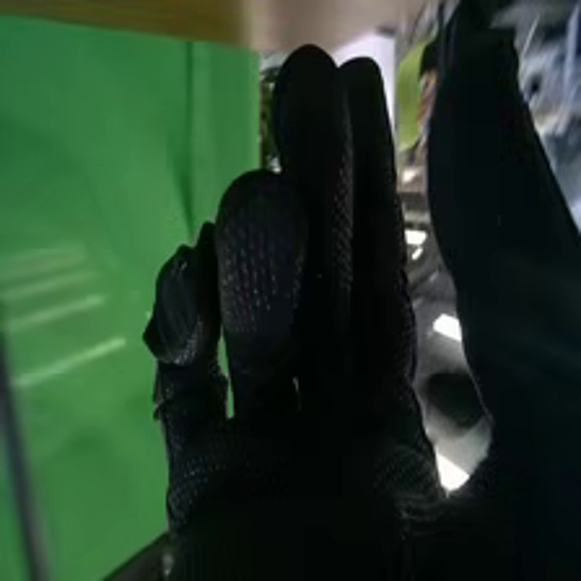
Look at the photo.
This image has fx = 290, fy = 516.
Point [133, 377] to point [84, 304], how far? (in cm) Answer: 23.8 cm
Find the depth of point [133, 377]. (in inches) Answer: 46.1 in
